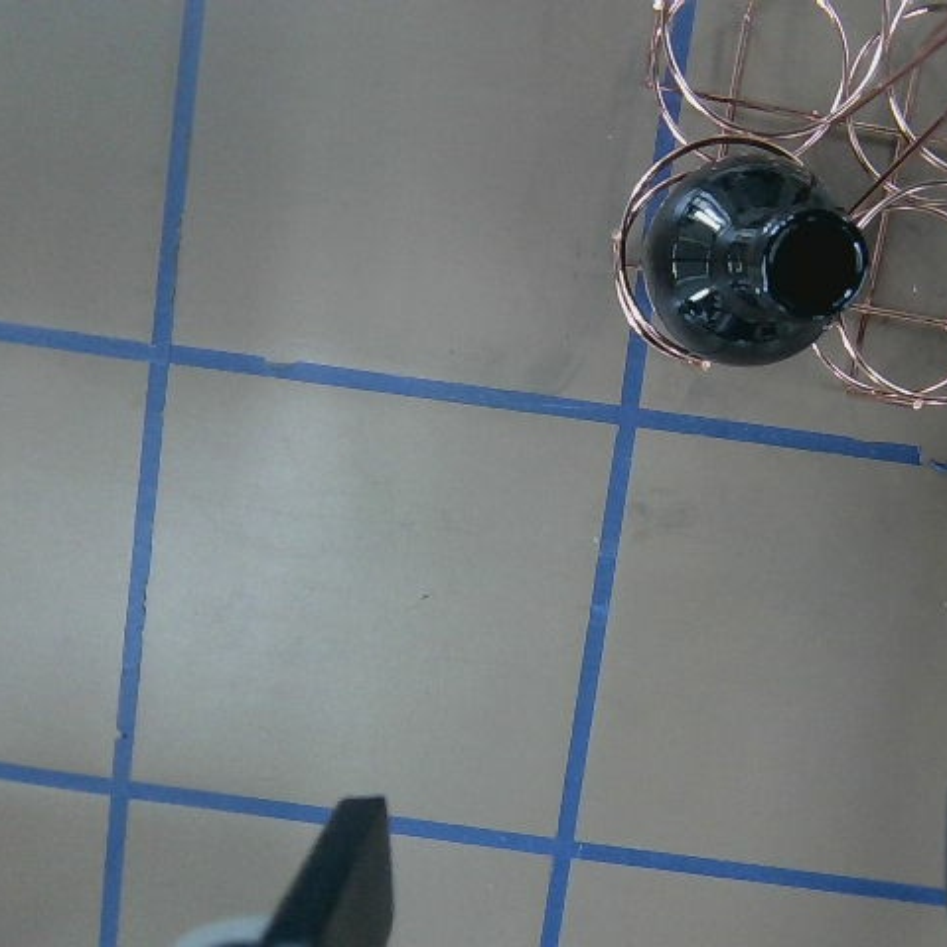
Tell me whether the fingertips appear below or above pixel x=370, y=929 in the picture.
Above
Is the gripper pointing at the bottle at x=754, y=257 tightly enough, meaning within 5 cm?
No
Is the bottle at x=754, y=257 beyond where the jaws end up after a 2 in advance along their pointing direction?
Yes
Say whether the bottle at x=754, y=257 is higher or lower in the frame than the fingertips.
Higher
